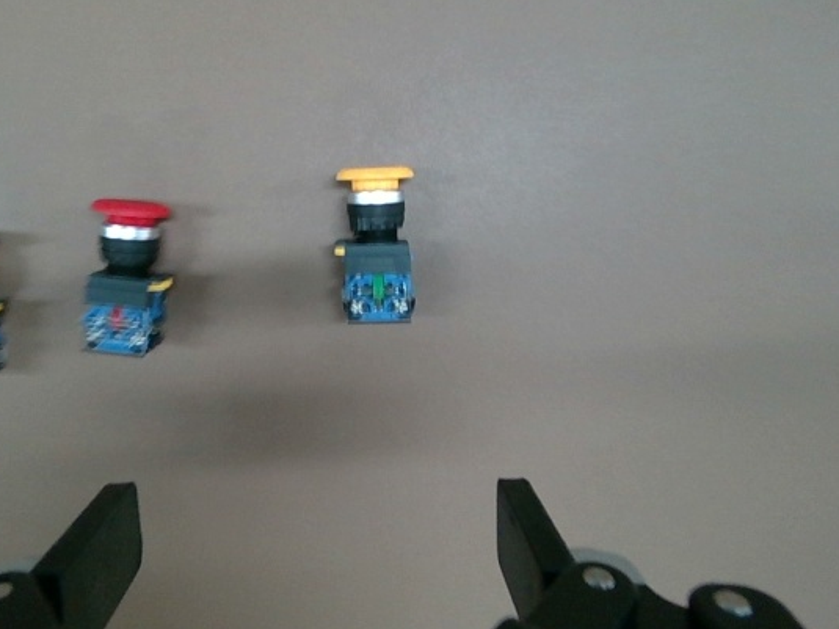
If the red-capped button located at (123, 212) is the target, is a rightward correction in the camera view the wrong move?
yes
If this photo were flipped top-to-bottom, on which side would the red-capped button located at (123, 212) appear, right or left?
left
